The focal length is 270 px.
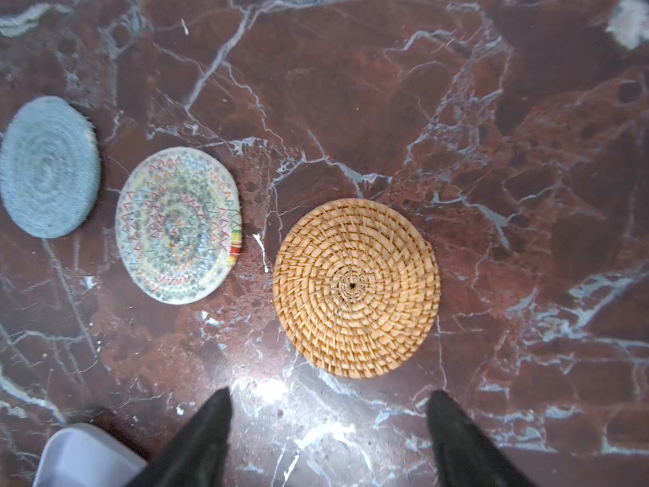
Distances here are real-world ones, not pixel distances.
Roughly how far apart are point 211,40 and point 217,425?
0.231 metres

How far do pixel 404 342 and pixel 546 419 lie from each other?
0.087 m

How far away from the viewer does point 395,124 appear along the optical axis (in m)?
0.175

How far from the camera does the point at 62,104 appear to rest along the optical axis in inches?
8.84

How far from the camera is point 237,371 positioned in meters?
0.198

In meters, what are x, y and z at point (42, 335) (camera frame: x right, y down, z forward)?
(-0.245, 0.074, 0.238)

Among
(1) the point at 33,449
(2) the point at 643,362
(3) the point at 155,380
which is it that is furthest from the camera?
(1) the point at 33,449

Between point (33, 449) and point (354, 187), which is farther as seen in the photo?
point (33, 449)

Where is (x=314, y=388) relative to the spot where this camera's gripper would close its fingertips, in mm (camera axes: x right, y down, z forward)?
(-6, 41, 92)

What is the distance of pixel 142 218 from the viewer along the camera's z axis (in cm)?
20.7

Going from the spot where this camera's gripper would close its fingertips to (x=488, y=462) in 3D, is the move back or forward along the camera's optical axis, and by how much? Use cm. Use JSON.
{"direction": "back", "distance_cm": 3.2}

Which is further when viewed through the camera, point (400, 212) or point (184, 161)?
point (184, 161)

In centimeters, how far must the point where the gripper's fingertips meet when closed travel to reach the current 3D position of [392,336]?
8.6

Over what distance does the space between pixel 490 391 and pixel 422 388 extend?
3.8cm

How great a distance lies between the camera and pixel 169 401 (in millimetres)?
211

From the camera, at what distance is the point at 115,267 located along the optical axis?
22.2 cm

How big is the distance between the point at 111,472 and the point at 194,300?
0.505 feet

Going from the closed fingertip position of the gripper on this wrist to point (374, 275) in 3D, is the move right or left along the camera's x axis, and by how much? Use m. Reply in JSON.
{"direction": "right", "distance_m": 0.032}

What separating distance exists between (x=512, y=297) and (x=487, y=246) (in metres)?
0.031

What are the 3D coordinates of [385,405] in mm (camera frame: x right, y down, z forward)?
(39, 97, 176)

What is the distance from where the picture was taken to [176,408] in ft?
0.687

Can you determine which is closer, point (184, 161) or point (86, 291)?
point (184, 161)

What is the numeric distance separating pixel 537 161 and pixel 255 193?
176 mm

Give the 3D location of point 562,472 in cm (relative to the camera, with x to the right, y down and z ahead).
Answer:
(13.4, 12.1, 15.3)

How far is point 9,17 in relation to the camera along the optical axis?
246mm

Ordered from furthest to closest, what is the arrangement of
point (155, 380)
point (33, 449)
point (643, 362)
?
point (33, 449), point (155, 380), point (643, 362)

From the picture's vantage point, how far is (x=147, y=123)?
0.704 ft
